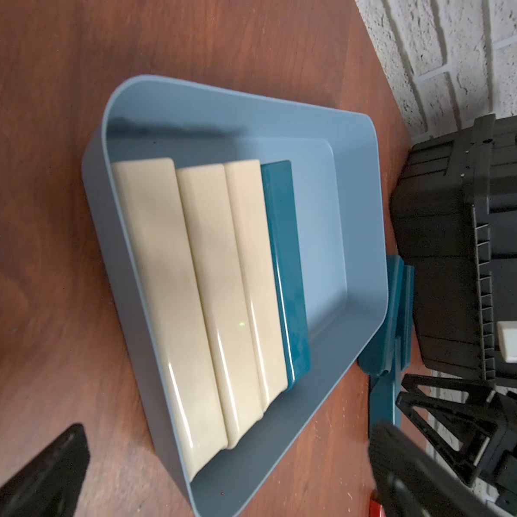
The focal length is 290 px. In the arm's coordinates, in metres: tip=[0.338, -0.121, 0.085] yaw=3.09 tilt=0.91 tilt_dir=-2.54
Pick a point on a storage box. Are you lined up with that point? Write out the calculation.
Storage box: at (317, 202)
Where the gripper would land, going straight down: (168, 392)
Gap right in the image ≈ 0.185 m
Gap up in the image ≈ 0.110 m
Image right, in the arm's axes = (cos(yaw), sin(yaw)) = (cos(3.09), sin(3.09)) = (-0.999, 0.052)
Image up, in the arm's axes = (-sin(yaw), cos(yaw)) = (-0.052, -0.999)
Move = gap right * image right + gap up * image up = 0.185 * (-0.999, 0.052) + 0.110 * (-0.052, -0.999) = (-0.191, -0.100) m
Target = tip + move = (0.338, -0.121) + (-0.191, -0.100) = (0.147, -0.221) m
Distance to move = sqrt((-0.191)^2 + (-0.100)^2) = 0.216 m
Lined up (within 0.02 m)? 0.216 >= 0.02, so no
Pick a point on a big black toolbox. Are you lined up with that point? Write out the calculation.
Big black toolbox: at (473, 246)
Where the gripper would land, going straight down: (168, 392)
Gap right in the image ≈ 0.429 m
Gap up in the image ≈ 0.079 m
Image right, in the arm's axes = (cos(yaw), sin(yaw)) = (cos(3.09), sin(3.09)) = (-0.999, 0.052)
Image up, in the arm's axes = (-sin(yaw), cos(yaw)) = (-0.052, -0.999)
Move = gap right * image right + gap up * image up = 0.429 * (-0.999, 0.052) + 0.079 * (-0.052, -0.999) = (-0.433, -0.057) m
Target = tip + move = (0.338, -0.121) + (-0.433, -0.057) = (-0.095, -0.178) m
Distance to move = sqrt((-0.433)^2 + (-0.057)^2) = 0.437 m
Lined up (within 0.02 m)? 0.437 >= 0.02, so no
